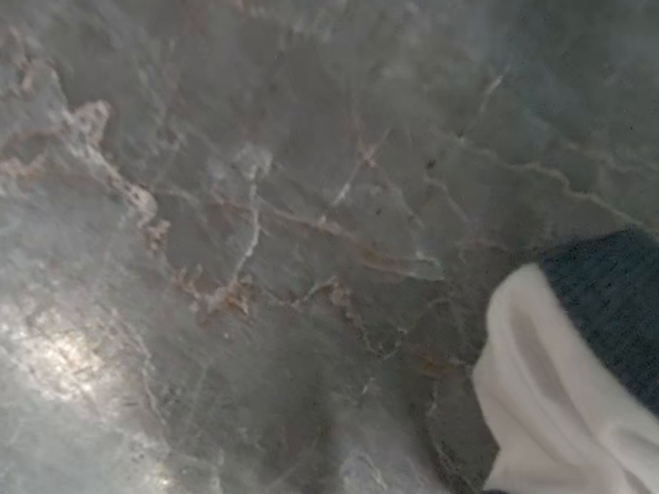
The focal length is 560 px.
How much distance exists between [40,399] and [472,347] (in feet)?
0.249

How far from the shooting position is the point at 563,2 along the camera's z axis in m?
0.095

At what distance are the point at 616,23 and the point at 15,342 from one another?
11.3 centimetres

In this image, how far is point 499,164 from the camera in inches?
3.86

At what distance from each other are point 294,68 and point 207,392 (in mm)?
54

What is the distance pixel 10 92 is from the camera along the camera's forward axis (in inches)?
3.72

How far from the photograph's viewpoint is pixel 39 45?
94 millimetres

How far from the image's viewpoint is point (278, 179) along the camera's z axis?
97 mm

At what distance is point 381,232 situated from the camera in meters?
0.099

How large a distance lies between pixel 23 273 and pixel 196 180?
0.031 metres

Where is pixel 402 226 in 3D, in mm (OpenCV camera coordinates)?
(13, -3, 99)

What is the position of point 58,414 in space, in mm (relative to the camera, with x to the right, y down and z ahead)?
(-46, 27, 100)

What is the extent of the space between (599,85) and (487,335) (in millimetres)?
46

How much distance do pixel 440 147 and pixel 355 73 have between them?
1.8cm

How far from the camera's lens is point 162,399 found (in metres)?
0.101

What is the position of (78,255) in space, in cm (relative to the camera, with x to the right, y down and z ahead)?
(-4.0, 0.2, 9.7)

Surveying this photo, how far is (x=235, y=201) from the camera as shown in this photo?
9.7 cm

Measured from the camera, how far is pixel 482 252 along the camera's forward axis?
9.9 cm
